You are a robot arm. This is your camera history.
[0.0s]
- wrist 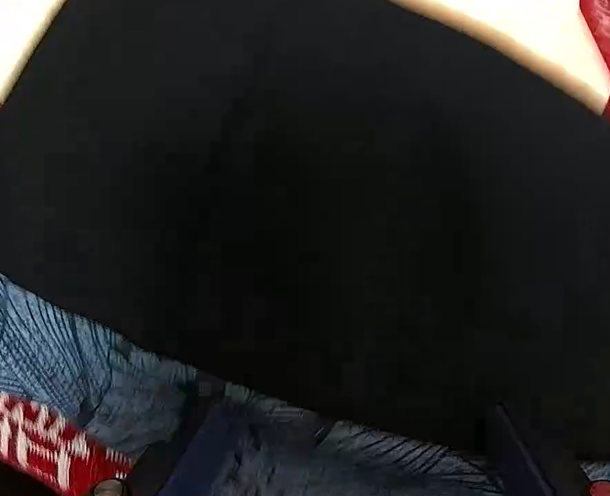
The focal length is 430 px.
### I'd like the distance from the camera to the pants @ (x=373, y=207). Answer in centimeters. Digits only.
12.8

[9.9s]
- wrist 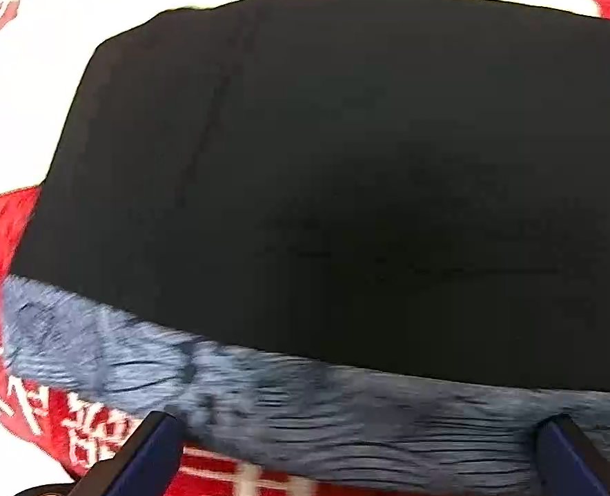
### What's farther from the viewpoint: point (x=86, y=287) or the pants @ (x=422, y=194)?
point (x=86, y=287)

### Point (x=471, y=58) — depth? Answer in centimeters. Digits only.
12.7

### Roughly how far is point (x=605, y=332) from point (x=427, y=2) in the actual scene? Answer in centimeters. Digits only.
13.5

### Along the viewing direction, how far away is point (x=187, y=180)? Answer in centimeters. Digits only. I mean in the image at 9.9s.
13.5

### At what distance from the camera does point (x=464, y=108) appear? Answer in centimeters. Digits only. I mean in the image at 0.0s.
14.0

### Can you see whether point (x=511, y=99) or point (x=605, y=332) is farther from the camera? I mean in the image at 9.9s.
point (x=511, y=99)

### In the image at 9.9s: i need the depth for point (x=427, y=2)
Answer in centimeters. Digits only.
14.4

